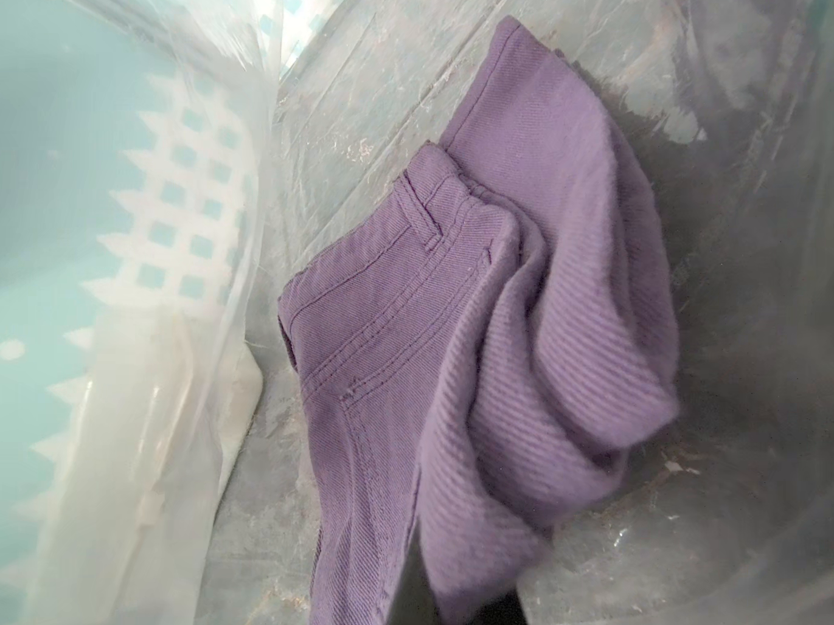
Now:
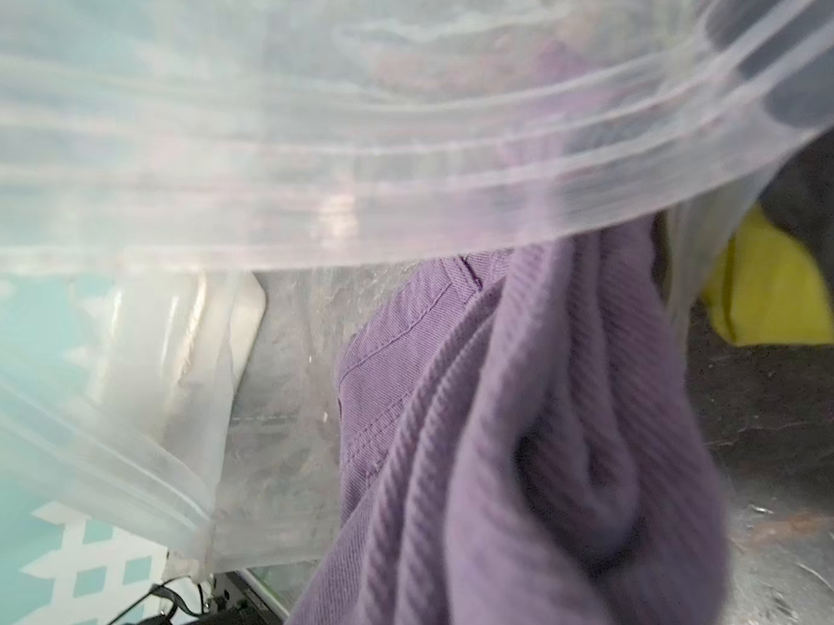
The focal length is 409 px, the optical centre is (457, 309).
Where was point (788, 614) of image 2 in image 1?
out of view
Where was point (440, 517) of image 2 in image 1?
moved
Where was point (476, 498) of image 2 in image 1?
moved
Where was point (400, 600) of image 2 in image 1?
moved
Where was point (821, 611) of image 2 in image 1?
out of view
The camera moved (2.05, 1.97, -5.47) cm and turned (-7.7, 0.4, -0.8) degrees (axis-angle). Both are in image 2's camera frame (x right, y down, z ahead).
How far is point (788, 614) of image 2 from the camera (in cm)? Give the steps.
Same point in image 1: out of view, so can't triangulate
Estimated depth ≈ 14.1 cm
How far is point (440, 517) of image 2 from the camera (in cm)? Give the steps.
Same point in image 1: it moved, so can't triangulate
Estimated depth ≈ 6.7 cm
